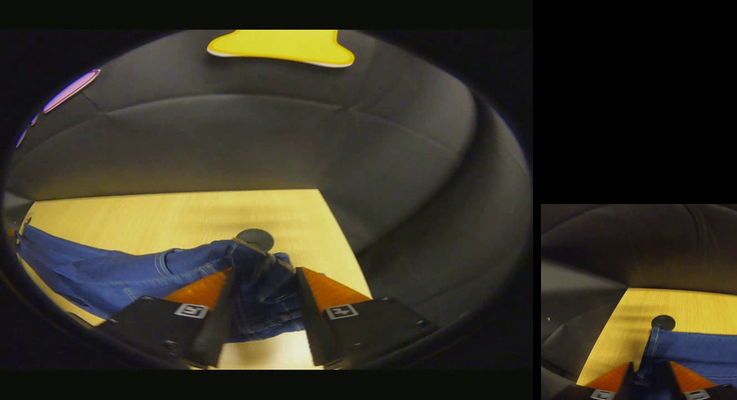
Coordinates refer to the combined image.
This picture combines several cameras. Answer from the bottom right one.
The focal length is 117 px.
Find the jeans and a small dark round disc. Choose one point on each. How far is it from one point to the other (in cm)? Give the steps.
Jeans: pixel (732, 352), depth ≈ 19.3 cm
Small dark round disc: pixel (663, 322), depth ≈ 28.5 cm
Difference across the image ≈ 15.9 cm
Depth difference = 28.5 - 19.3 = 9.2 cm
Straight-line distance = sqrt(difference across the image^2 + depth difference^2) = sqrt(15.9^2 + 9.2^2) = 18.4 cm
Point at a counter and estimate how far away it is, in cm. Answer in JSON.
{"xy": [717, 313], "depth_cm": 28.7}
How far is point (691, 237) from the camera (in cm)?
15.7
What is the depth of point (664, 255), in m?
0.215
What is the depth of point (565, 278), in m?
0.284
